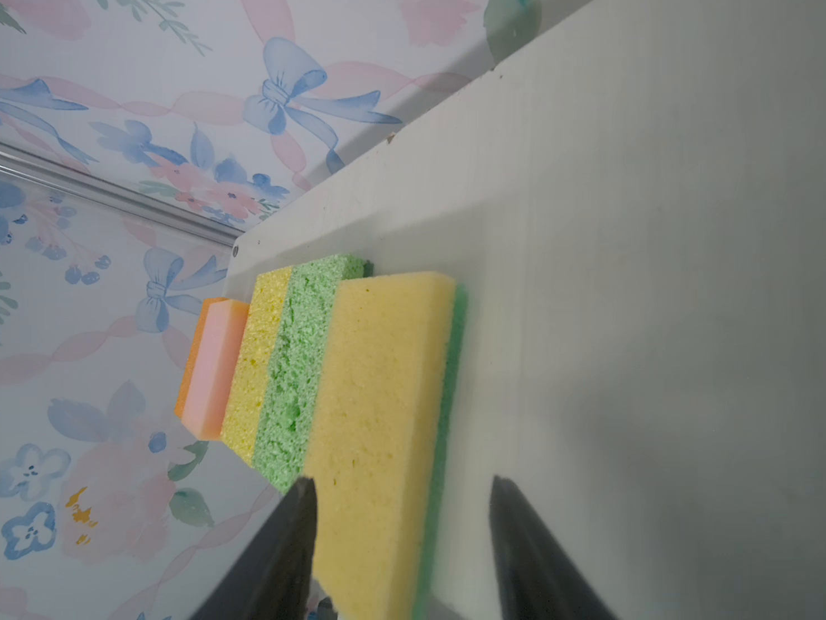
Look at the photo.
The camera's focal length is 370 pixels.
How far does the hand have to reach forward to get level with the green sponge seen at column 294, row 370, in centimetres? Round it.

10 centimetres.

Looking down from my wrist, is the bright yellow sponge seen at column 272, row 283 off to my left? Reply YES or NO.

YES.

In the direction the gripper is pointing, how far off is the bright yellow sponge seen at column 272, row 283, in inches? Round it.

7 inches.

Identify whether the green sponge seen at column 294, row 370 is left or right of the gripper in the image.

Left.

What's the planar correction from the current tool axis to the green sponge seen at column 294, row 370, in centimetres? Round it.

Left: 6 centimetres and down: 4 centimetres.

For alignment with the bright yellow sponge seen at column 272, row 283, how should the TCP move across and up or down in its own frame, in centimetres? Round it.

Left: 9 centimetres and down: 4 centimetres.

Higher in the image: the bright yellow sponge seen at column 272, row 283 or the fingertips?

The bright yellow sponge seen at column 272, row 283.

